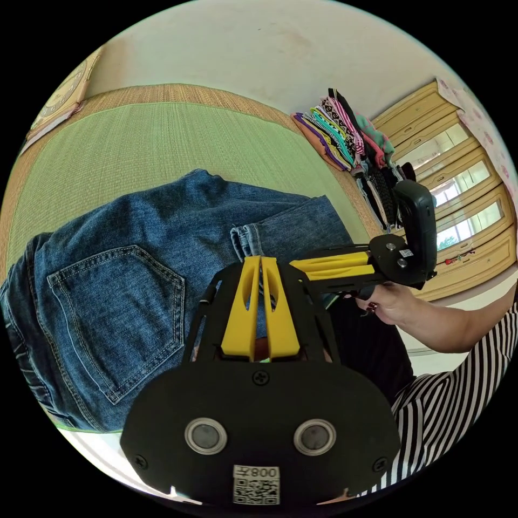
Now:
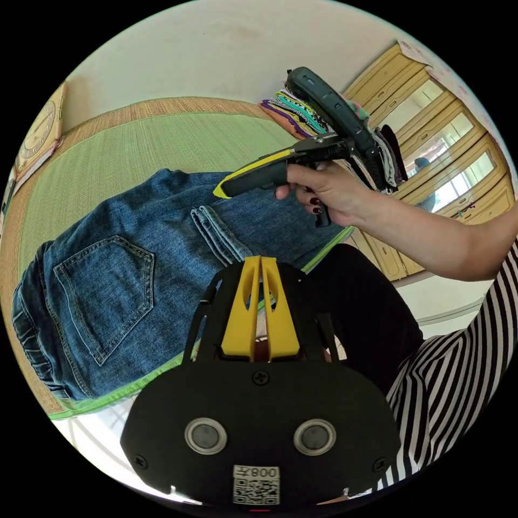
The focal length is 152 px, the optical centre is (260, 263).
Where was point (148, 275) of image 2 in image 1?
[178, 307]
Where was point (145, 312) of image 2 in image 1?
[174, 350]
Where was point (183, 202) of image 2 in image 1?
[224, 217]
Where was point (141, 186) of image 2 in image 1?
[173, 186]
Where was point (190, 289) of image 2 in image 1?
hidden
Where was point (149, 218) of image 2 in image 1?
[182, 231]
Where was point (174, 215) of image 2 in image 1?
[211, 231]
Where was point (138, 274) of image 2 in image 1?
[166, 305]
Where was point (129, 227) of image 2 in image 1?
[153, 238]
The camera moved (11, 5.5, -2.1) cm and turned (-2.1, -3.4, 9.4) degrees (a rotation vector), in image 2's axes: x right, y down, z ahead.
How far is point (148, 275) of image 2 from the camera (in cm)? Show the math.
Same point in image 1: (178, 307)
Lens distortion: too large to triangulate
Depth by eye ≈ 24.0 cm
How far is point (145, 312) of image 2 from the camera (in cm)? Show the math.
Same point in image 1: (174, 350)
Lens distortion: too large to triangulate
Depth by eye ≈ 21.8 cm
